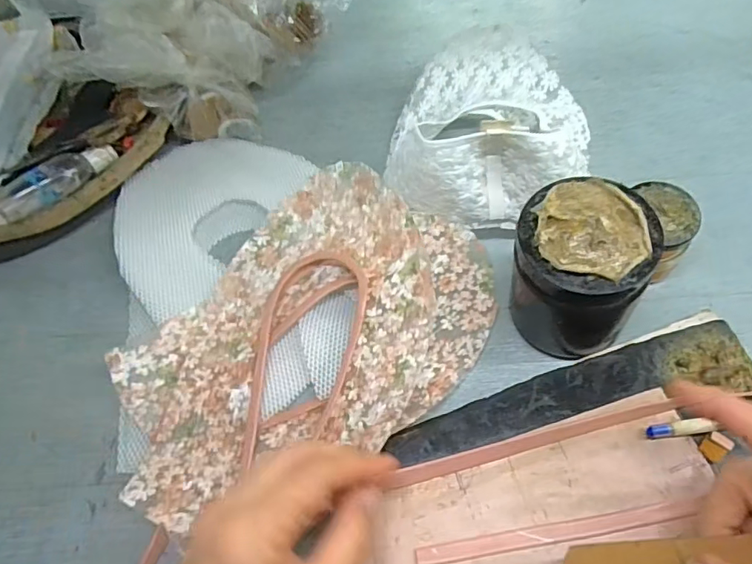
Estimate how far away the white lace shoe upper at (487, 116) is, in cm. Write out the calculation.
Opposite edges: (390, 139), (590, 139)
Actual size ≈ 18.3 cm
Apparent size = 590 − 390 = 200 px
Focal length ≈ 520 px
Depth = focal length × actual size ÷ apparent size = 520 × 18.3 ÷ 200 = 47.6 cm
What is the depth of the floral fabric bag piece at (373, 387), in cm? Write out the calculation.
Opposite edges: (128, 504), (451, 222)
Actual size ≈ 33.9 cm
Apparent size = √((451 − 128)² + (504 − 222)²) = 429 px
Depth = focal length × actual size ÷ apparent size = 520 × 33.9 ÷ 429 = 41.1 cm
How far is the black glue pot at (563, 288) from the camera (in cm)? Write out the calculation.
Opposite edges: (582, 176), (582, 357)
Actual size ≈ 13.2 cm
Apparent size = 357 − 176 = 181 px
Depth = focal length × actual size ÷ apparent size = 520 × 13.2 ÷ 181 = 37.9 cm
